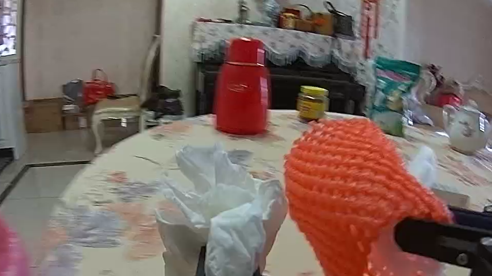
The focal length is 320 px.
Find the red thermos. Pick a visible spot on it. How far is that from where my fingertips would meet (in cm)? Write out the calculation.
Where the fingertips would meet: pixel (227, 261), depth ≈ 13.1 cm
Red thermos: pixel (243, 94), depth ≈ 72.8 cm
Forward = object depth - fingertip depth = 72.8 - 13.1 = 59.7 cm
Right of the fingertips ≈ 3.5 cm
Down from the fingertips ≈ -23.6 cm
Total distance = sqrt(forward^2 + right^2 + down^2) = sqrt(59.7^2 + 3.5^2 + (-23.6)^2) = 64.3 cm
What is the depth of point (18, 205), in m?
1.861
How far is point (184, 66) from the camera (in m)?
2.676
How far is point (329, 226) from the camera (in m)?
0.149
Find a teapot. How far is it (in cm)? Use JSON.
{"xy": [468, 130], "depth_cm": 75.6}
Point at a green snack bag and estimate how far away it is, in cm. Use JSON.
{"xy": [391, 89], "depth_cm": 86.8}
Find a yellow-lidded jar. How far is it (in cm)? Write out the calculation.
Location: (313, 102)
Edges: (296, 103), (328, 105)
Size in the image = sqrt((328 - 296)^2 + (105 - 103)^2) = 32 px
Real size ≈ 9.8 cm
Depth = focal length * real size / size in the image = 320 * 9.8 / 32 = 98.0 cm
